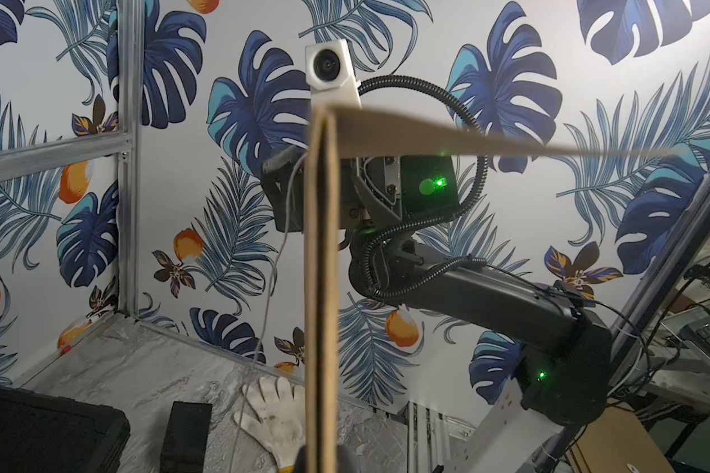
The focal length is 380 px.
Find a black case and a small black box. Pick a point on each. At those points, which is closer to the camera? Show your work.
Black case: pixel (45, 445), depth ≈ 53.6 cm
Small black box: pixel (188, 421), depth ≈ 66.5 cm
Comparison: 53.6 < 66.5
Closer: black case
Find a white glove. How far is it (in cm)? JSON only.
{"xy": [278, 400], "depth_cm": 79.9}
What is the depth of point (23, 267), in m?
0.67
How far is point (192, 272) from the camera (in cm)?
90.5
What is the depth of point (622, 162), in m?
0.61
